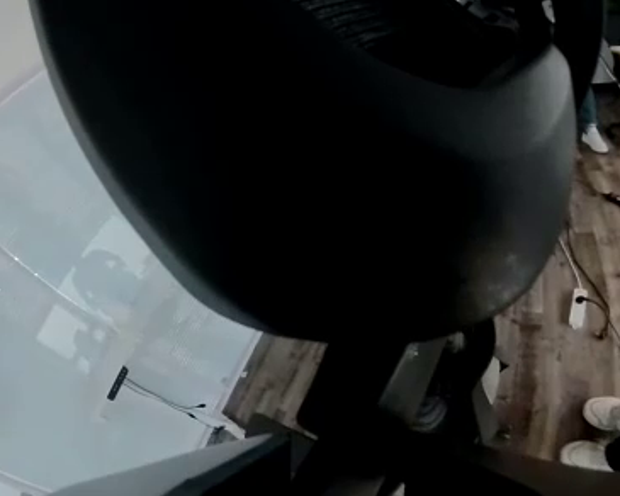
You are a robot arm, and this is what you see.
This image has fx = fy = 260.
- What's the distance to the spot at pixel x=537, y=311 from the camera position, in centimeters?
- approx. 84.9 centimeters
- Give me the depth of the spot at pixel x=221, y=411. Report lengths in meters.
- approx. 1.636 meters
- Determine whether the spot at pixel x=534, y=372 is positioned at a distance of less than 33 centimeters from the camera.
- no
